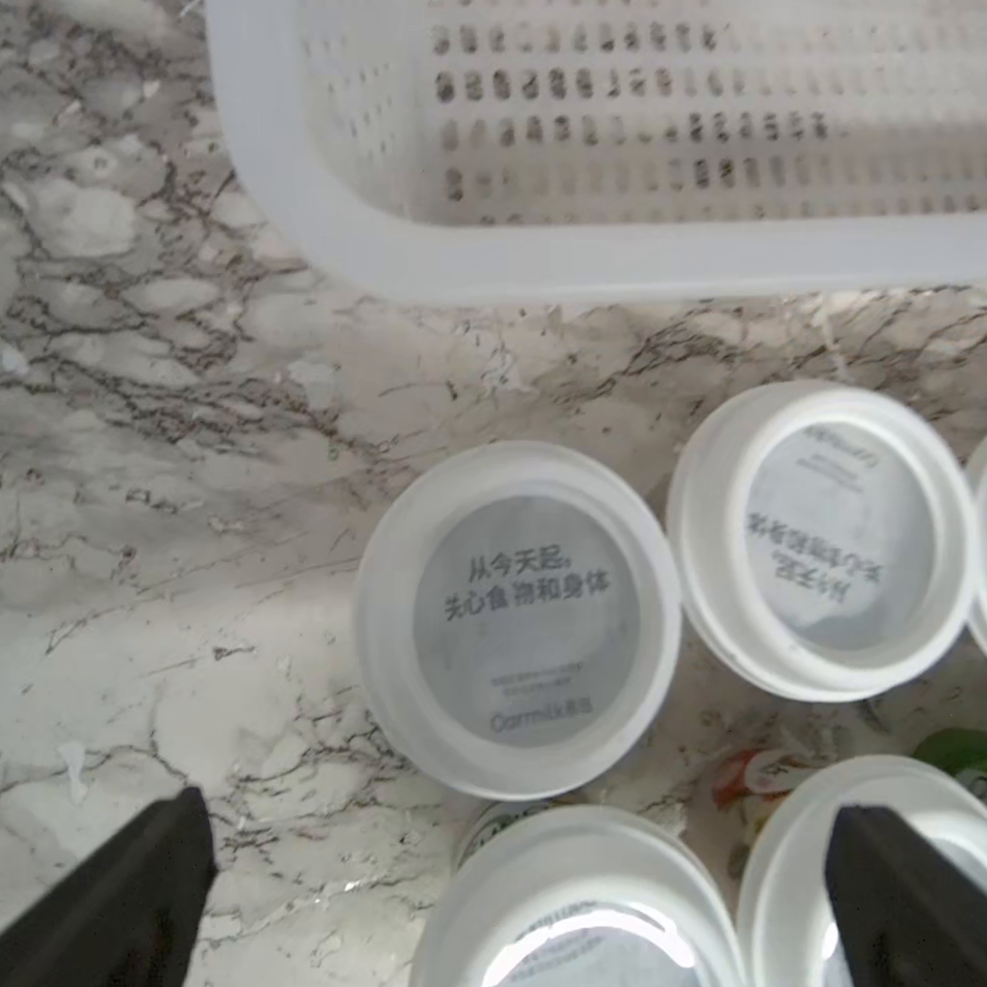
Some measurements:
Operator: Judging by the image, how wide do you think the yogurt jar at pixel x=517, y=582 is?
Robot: 70 mm.
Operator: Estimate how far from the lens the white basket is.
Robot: 244 mm.
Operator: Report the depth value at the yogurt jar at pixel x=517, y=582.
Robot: 157 mm.
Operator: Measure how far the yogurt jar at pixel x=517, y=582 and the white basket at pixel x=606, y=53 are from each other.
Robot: 183 mm.
